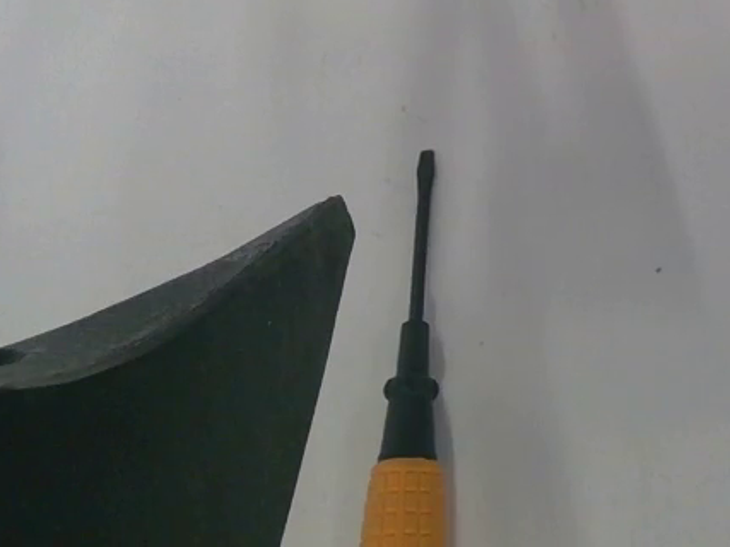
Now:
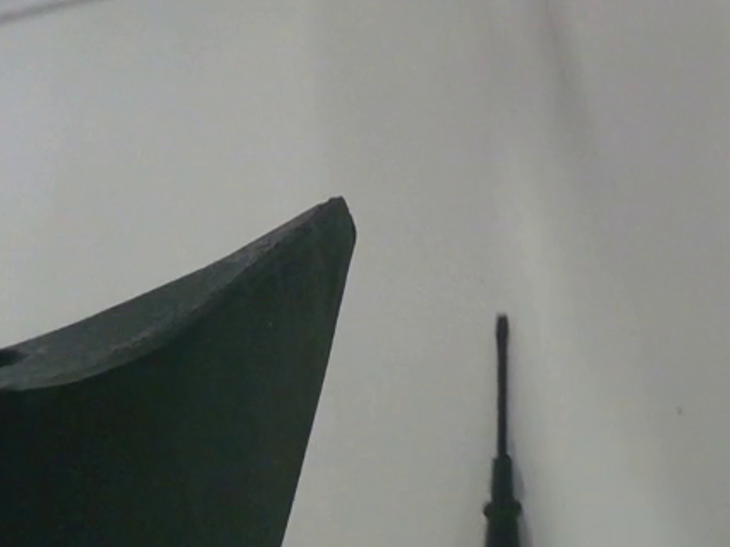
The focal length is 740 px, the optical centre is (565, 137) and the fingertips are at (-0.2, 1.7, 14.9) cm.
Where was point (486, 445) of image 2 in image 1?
[395, 308]
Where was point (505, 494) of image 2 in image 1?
[416, 369]
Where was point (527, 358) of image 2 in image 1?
[457, 204]
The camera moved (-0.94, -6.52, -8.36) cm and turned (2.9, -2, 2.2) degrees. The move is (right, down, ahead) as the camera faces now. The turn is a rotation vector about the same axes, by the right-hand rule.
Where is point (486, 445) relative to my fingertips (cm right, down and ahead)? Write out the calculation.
Match in image 1: (395, 308)
Lens distortion: small
Without the rotation = (395, 308) rotated by (-2.9, 2, -2.2) degrees = (427, 353)
Shift in y = 353 - 445 = -92 px
Pixels from centre = 353 - 137 = 216 px
Depth = (focal length * move down - pixels from centre * move ahead) / shift = (740 * (-6.52) - 216 * (-8.36)) / (-92) = (-4824.8 - (-1805.76)) / (-92) = -3019.04 / (-92) = 32.8 cm
Right of the camera = (x - centre x) * depth / focal length = (486 - 565) * 32.8 / 740 = -3.5 cm
Down from the camera = (y - centre y) * depth / focal length = (445 - 137) * 32.8 / 740 = 13.7 cm
From the fingertips = (right, down, depth) - fingertips = (-3.5, 13.7, 32.8) - (-0.2, 1.7, 14.9) = (-3.3, 12.0, 17.9) cm
Between the fingers? no
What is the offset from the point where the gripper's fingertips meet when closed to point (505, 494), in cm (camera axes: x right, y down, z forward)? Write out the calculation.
Match in image 1: (416, 369)
Lens distortion: small
Without the rotation = (416, 369) rotated by (-2.9, 2, -2.2) degrees = (450, 414)
Shift in y = 414 - 494 = -80 px
Pixels from centre = 414 - 137 = 277 px
Depth = (focal length * move down - pixels from centre * move ahead) / shift = (740 * (-6.52) - 277 * (-8.36)) / (-80) = (-4824.8 - (-2315.72)) / (-80) = -2509.08 / (-80) = 31.4 cm
Right of the camera ~ -2.6 cm
Down from the camera ~ 15.3 cm
From the fingertips = (right, down, depth) - fingertips = (-2.6, 15.3, 31.4) - (-0.2, 1.7, 14.9) = (-2.4, 13.6, 16.5) cm
Between the fingers? no
